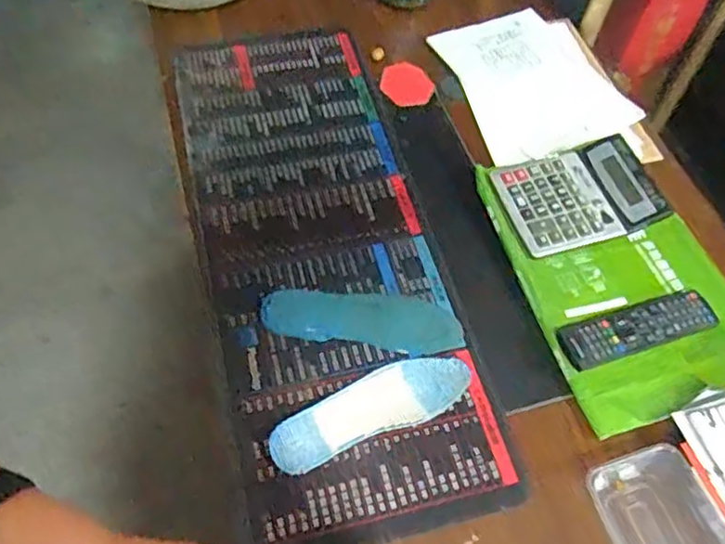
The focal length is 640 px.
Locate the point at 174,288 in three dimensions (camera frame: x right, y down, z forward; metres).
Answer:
(-0.453, 0.039, 1.521)

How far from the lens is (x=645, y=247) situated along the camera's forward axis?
803 millimetres

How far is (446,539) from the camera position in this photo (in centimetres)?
62.2

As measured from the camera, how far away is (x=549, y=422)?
69.3 centimetres

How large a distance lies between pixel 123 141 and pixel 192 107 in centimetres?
107.4

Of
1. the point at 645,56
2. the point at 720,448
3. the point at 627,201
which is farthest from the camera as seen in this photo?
the point at 645,56

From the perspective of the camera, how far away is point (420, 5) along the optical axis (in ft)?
3.543

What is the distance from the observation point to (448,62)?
40.34 inches

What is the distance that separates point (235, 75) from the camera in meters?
0.953

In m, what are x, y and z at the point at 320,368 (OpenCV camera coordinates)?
(-0.047, 0.108, 0.712)

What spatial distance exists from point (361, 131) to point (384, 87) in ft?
0.334

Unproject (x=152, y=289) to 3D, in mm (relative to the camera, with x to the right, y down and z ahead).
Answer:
(-511, 42, 1539)

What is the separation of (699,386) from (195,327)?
1095 mm

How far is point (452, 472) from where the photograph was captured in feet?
2.153

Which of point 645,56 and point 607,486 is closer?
point 607,486

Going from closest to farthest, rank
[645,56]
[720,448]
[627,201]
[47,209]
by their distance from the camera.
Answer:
[720,448] → [627,201] → [645,56] → [47,209]

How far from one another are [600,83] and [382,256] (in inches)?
18.82

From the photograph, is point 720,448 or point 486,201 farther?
point 486,201

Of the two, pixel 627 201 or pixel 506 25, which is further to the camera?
pixel 506 25

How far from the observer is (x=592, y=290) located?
2.513ft

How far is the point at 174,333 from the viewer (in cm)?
150.1

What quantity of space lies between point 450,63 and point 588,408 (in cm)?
59.6

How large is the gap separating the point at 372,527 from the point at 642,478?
0.283m
